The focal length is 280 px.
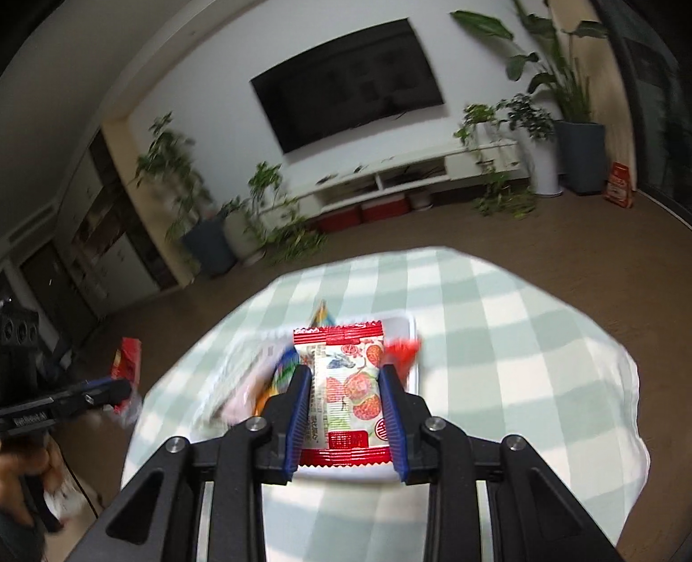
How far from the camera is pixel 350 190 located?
2079 millimetres

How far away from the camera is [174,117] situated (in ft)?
6.430

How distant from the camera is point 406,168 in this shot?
1898mm

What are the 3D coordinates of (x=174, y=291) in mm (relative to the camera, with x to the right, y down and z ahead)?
(-2000, 93, 2770)

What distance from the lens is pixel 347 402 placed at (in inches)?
4.21

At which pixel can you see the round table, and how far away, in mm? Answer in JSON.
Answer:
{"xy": [522, 351], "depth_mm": 239}

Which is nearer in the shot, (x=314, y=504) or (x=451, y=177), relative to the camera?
(x=314, y=504)

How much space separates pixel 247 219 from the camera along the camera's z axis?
2196mm

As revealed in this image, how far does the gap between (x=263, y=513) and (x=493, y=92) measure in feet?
7.767

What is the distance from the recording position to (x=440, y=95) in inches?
62.60

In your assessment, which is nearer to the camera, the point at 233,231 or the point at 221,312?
the point at 221,312

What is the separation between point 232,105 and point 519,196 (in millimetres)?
2353

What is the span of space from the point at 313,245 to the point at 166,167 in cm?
164.4

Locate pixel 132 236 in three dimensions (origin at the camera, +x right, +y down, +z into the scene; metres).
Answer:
(-2.513, -0.592, 2.506)

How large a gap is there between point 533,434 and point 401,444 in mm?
189

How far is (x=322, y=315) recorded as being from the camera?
0.298m

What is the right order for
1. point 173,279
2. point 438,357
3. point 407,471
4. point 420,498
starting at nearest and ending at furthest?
point 407,471, point 420,498, point 438,357, point 173,279

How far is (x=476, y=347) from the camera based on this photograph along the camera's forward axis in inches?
10.67
